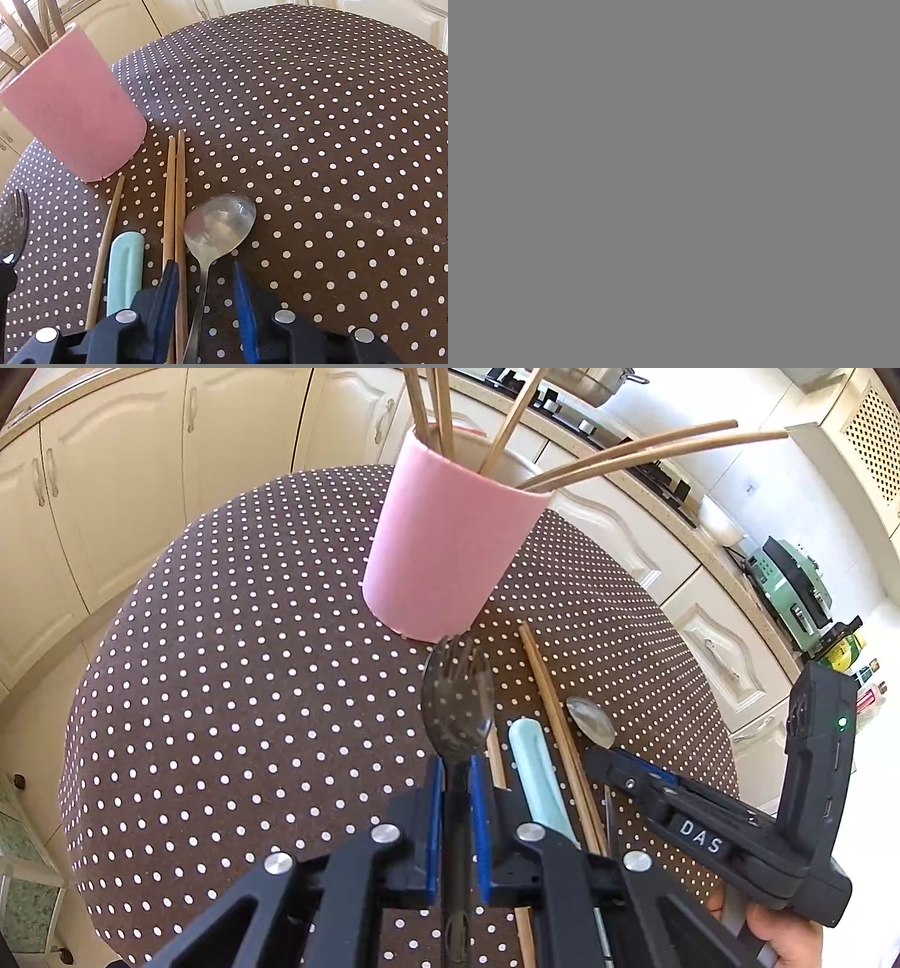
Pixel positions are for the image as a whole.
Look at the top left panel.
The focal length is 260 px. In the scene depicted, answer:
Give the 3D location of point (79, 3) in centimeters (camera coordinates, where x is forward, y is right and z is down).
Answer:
(81.5, -59.4, -78.4)

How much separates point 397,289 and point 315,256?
0.05 metres

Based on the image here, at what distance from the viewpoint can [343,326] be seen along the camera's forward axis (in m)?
0.10

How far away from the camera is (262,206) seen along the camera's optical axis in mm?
145

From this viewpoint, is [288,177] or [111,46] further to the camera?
[111,46]

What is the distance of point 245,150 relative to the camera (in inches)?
6.73

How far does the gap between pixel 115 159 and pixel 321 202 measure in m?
0.15

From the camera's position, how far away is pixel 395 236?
11.2cm

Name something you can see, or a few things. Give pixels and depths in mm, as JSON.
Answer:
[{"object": "holder", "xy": [75, 116], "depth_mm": 154}, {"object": "pale teal-handled utensil", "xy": [125, 261], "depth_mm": 139}, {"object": "silver spoon", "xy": [219, 222], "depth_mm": 142}, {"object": "single chopstick", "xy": [107, 237], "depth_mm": 160}]

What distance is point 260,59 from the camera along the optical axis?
230 millimetres

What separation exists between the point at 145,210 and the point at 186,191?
0.03 m

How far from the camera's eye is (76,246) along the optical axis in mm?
169

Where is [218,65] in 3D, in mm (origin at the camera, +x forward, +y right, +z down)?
(244, -4, -115)

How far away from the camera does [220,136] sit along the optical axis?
186mm

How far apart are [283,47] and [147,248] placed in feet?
0.72

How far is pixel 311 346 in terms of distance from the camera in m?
0.06

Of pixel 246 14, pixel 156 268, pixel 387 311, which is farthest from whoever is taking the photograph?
pixel 246 14

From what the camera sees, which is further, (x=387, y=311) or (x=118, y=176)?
(x=118, y=176)
